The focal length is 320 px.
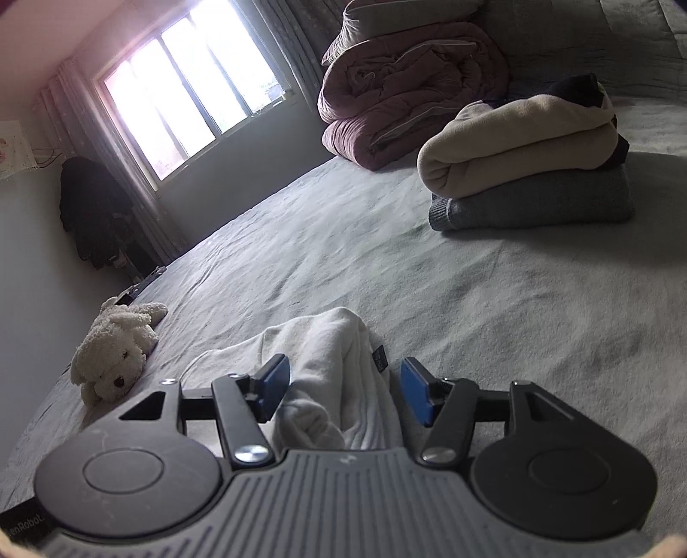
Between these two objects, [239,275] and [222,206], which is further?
[222,206]

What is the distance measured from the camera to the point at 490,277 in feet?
0.70

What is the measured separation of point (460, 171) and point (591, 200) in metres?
0.12

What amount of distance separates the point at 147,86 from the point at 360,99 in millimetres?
2372

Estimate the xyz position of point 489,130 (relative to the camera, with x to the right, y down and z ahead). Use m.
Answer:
(0.111, -0.119, 0.209)

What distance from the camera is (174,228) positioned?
2.24 metres

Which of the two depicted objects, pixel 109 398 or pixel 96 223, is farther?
pixel 96 223

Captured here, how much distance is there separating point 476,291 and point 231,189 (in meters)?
2.34

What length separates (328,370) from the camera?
0.14m

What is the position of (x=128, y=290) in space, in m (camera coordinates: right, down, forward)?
(-1.153, 0.030, 1.417)

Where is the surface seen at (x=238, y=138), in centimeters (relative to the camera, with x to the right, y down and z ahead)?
(-78.4, -107.2, 208.5)

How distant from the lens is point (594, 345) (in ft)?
0.41

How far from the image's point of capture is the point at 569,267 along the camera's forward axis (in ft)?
0.58

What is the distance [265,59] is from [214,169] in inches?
36.86

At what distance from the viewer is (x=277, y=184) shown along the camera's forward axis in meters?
2.24

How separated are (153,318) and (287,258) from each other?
36.2 centimetres

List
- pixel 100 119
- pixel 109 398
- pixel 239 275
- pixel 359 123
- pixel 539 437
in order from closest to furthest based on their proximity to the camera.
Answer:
pixel 539 437 → pixel 109 398 → pixel 239 275 → pixel 359 123 → pixel 100 119

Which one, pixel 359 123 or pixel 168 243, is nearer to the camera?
pixel 359 123

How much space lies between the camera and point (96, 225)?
178.5cm

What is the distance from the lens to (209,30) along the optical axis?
69.09 inches

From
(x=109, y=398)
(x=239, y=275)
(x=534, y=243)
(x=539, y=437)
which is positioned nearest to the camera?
(x=539, y=437)

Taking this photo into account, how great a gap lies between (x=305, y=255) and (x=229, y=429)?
393mm

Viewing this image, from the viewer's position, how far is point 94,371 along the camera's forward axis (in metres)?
0.37
